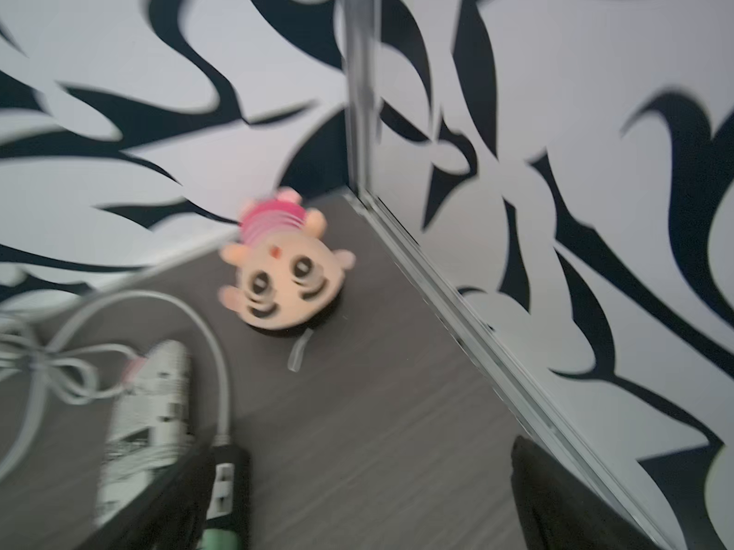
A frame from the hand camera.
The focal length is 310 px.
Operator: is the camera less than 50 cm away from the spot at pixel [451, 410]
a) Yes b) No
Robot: a)
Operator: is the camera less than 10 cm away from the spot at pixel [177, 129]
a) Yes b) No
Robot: b)
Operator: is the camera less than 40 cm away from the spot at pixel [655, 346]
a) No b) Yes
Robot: b)
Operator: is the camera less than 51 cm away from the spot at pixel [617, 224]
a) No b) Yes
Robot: b)
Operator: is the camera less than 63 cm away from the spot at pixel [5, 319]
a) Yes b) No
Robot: a)
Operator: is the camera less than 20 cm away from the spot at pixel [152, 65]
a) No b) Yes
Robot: a)
